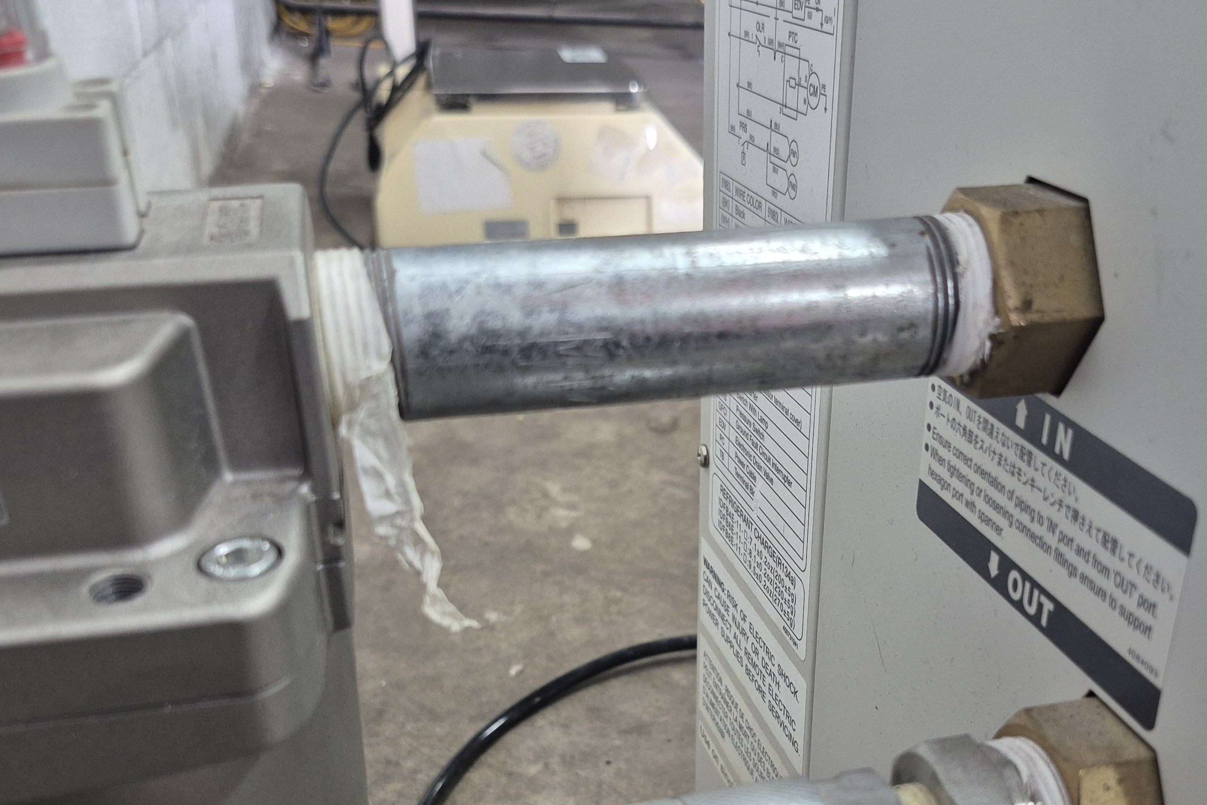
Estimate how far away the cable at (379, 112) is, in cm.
168.0
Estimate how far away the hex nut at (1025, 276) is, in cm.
22.2
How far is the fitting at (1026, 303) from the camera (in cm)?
22.2
